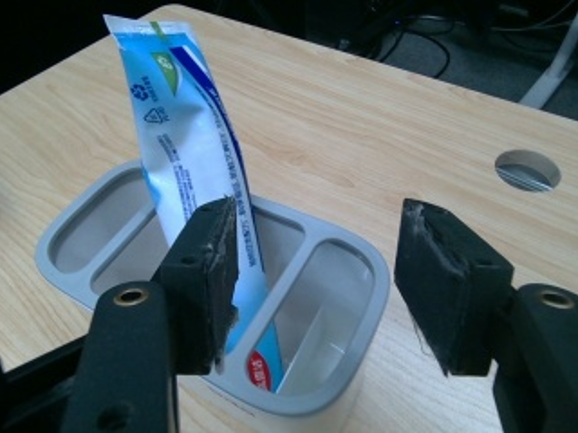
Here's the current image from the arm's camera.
The toothpaste tube near (185, 154) — depth? (Unit: millimeters) approximately 157 mm
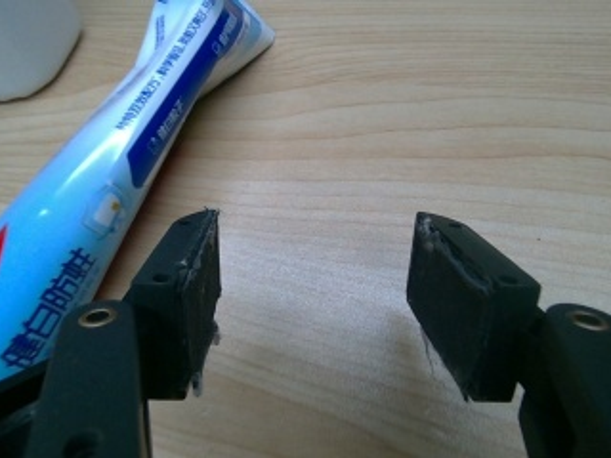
The tube near (71, 229) — depth? (Unit: millimeters) approximately 105 mm
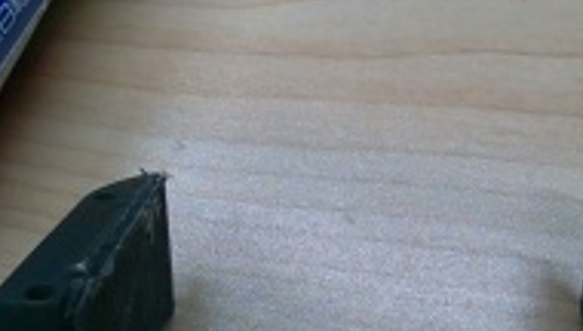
Point (7, 246) — depth? (Unit: millimeters) approximately 112 mm
